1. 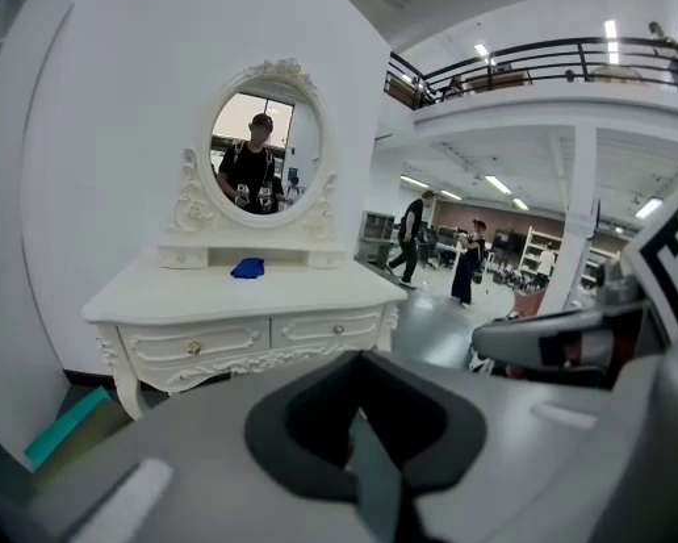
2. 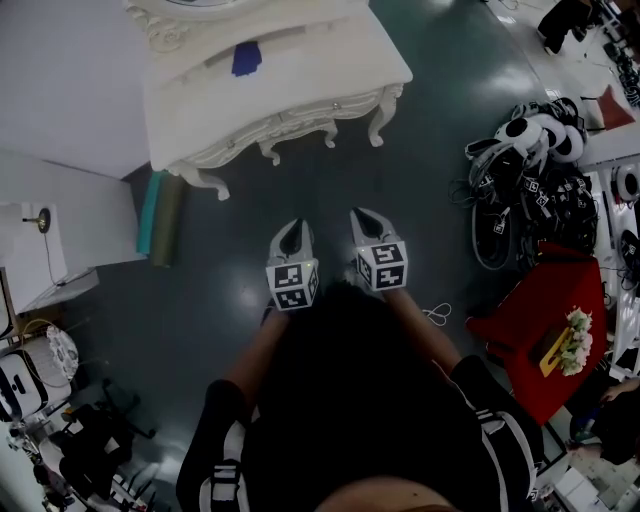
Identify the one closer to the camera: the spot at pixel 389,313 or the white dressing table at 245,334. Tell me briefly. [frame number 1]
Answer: That would be the white dressing table at 245,334.
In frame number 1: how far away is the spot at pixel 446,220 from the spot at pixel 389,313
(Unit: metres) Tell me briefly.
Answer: Close to 5.28 m.
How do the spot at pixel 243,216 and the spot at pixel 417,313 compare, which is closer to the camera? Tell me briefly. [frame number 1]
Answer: The spot at pixel 243,216 is closest.
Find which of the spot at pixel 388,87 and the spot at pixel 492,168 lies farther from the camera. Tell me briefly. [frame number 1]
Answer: It would be the spot at pixel 492,168.
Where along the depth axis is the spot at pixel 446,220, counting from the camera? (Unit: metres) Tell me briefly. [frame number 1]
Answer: I'd estimate 4.93 m.
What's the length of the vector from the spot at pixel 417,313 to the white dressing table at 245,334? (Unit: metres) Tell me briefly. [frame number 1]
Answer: I'd say 2.15 m.
